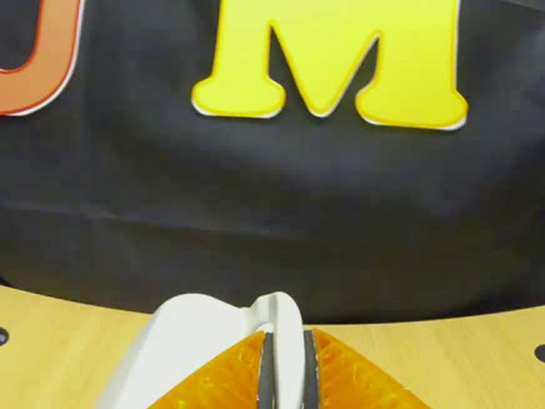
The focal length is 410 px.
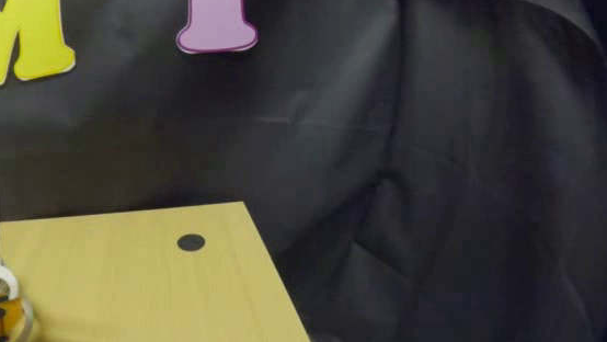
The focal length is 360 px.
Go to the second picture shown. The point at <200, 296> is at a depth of 57.0 centimeters.
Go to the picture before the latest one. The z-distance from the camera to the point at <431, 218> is 50.3 centimeters.
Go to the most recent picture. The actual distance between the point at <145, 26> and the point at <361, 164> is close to 66.6 centimeters.
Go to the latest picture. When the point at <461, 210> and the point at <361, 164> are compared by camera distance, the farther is the point at <361, 164>.
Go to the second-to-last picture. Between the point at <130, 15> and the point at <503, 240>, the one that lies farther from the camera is the point at <503, 240>.
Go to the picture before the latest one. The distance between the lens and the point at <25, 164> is 48.1 centimeters.
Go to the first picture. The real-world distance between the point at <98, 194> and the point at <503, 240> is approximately 58.0 centimeters.
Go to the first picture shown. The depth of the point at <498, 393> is 41.1 centimeters.
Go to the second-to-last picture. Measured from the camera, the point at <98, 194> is 49.5 centimeters away.
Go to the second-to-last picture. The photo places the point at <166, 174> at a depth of 48.4 centimeters.
